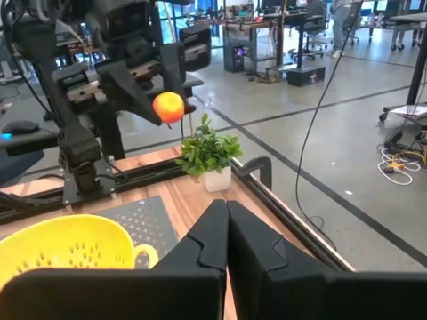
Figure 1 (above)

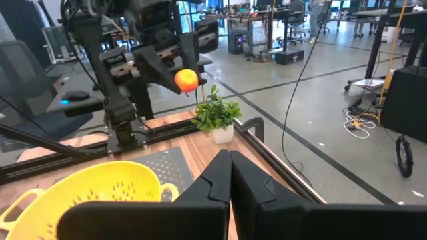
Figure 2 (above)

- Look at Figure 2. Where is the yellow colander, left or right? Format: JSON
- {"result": "left"}
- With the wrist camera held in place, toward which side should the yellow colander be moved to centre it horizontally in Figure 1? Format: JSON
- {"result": "right"}
